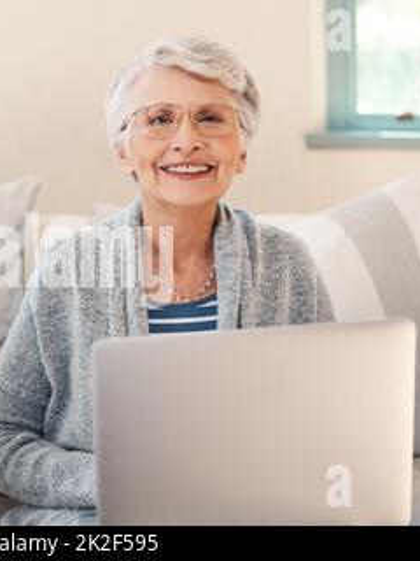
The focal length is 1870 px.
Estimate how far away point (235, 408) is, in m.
1.879
